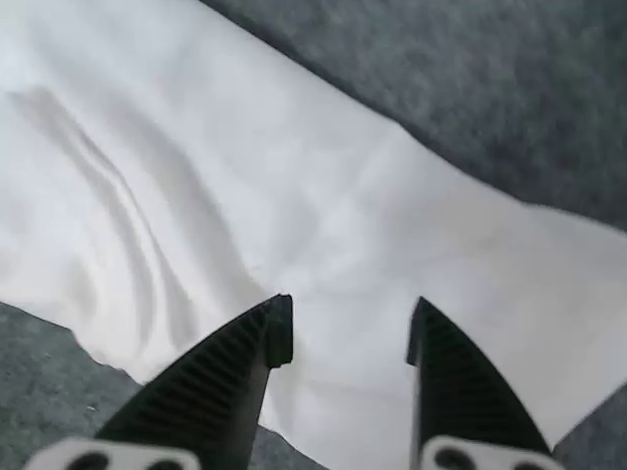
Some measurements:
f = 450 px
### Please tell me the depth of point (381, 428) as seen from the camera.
Close to 21.7 cm.

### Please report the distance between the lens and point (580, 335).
Around 20.0 cm.

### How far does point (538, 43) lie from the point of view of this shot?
About 16.1 cm from the camera.

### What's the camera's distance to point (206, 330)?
It's about 19.8 cm away.

